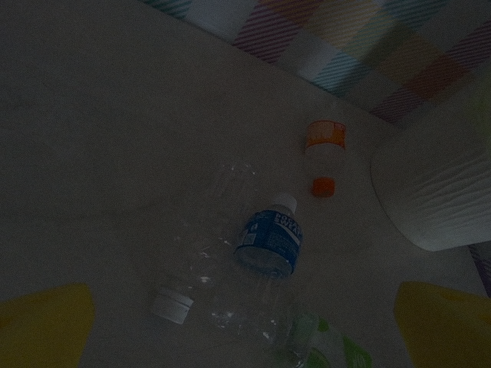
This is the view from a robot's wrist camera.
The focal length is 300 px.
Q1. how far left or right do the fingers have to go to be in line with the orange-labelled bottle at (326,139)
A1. 124 millimeters right.

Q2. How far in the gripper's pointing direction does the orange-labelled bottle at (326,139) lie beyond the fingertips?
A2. 355 millimeters.

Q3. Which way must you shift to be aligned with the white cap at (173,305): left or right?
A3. Left.

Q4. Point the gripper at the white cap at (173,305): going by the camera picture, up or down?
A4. Down.

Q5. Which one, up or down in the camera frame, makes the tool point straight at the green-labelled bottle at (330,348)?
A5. Down.

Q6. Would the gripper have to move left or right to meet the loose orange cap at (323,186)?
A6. Right.

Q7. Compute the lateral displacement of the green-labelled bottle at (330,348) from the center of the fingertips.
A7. 80 millimeters right.

